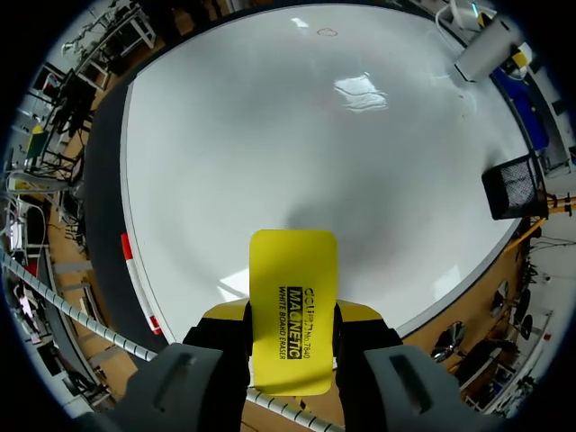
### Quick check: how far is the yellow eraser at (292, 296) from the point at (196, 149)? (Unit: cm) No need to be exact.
19 centimeters

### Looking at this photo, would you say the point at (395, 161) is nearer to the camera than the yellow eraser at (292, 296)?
Nope

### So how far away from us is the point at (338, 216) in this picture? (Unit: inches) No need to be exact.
7 inches

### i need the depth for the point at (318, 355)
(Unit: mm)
85 millimeters

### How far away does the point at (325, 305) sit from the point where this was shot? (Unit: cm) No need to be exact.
9 centimeters

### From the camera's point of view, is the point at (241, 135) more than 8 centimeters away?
Yep

